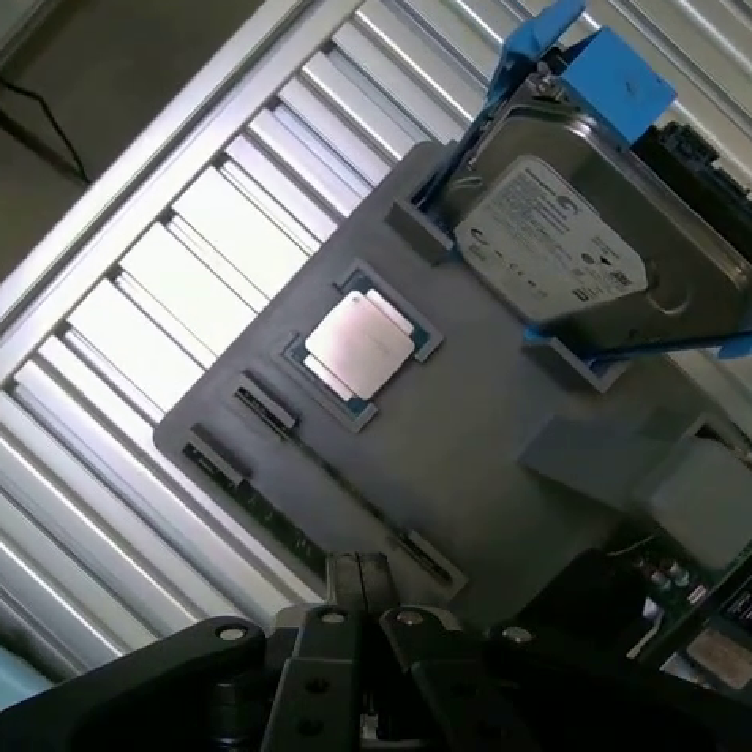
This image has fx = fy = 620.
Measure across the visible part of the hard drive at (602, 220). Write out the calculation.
Actual size ≈ 9.9 cm
Endpoints: (493, 116), (723, 335)
Apparent size = √((723 - 493)² + (335 - 116)²) = 318 px
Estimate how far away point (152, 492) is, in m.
0.322
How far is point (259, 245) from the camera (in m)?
0.318
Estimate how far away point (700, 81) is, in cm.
32.1
